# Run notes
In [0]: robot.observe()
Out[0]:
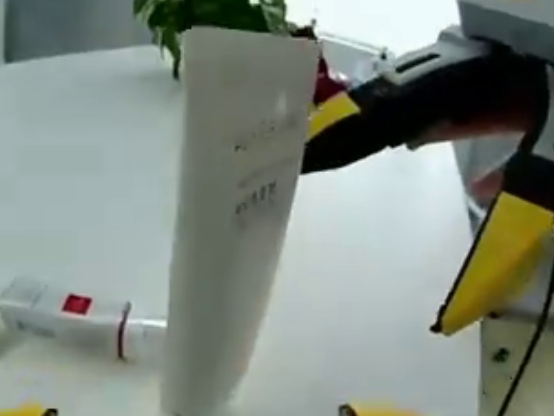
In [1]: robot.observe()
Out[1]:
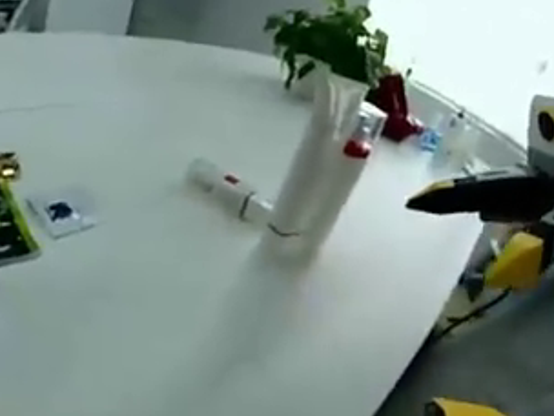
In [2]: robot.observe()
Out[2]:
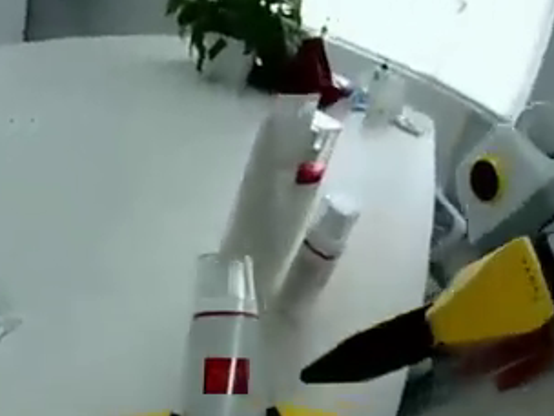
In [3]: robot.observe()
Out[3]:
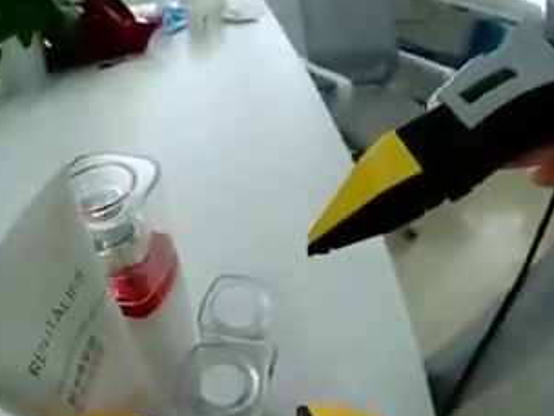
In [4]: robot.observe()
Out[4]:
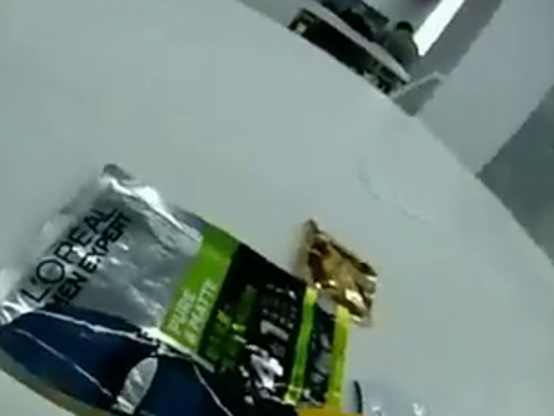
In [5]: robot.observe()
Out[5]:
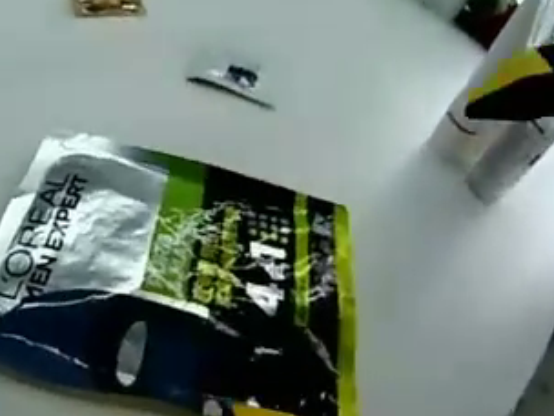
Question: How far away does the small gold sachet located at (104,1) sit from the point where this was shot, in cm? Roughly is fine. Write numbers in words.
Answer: twenty-eight centimetres

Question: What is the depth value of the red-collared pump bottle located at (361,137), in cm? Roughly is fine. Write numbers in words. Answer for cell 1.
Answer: thirty-seven centimetres

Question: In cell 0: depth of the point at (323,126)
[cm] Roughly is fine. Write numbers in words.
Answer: seventeen centimetres

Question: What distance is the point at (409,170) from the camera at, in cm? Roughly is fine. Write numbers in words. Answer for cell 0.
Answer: sixty-seven centimetres

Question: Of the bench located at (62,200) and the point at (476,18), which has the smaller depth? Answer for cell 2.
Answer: the bench located at (62,200)

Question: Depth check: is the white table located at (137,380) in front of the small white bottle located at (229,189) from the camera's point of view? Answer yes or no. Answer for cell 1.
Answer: yes

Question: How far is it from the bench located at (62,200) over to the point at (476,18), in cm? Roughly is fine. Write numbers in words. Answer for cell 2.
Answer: two hundred forty centimetres

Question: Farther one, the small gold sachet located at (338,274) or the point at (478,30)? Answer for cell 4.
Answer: the point at (478,30)

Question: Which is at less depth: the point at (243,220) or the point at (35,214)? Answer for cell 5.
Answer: the point at (35,214)

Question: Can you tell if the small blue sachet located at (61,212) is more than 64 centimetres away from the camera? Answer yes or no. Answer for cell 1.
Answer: no

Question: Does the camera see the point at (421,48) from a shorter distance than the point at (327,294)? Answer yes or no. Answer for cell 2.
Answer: no

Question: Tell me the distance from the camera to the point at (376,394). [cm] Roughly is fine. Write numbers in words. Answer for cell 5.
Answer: fifteen centimetres

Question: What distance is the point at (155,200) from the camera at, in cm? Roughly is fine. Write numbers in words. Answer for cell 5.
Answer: seventeen centimetres

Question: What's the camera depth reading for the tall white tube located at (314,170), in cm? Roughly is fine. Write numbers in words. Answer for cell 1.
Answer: thirty-four centimetres

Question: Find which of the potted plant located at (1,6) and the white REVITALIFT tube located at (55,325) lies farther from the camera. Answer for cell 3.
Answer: the potted plant

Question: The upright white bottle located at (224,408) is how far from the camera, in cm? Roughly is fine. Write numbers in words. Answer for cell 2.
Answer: ten centimetres

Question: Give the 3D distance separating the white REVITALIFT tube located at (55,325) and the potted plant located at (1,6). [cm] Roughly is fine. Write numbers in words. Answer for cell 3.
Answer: seventy-six centimetres

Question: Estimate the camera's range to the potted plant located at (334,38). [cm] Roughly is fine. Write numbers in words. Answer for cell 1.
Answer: ninety-nine centimetres

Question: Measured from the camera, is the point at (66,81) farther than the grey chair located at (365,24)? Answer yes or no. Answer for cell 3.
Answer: no

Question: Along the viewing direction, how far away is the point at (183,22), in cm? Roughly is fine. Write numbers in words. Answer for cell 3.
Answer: ninety-eight centimetres

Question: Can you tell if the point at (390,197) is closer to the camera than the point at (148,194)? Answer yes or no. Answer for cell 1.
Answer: no

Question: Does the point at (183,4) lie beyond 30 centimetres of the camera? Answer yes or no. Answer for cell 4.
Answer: yes

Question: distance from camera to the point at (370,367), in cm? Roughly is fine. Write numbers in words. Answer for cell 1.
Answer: thirty-one centimetres

